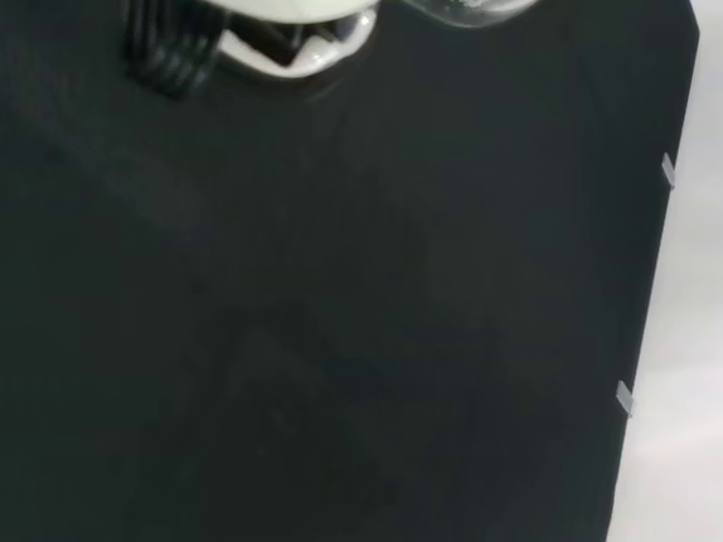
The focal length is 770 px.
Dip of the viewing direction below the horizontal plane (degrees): 39°
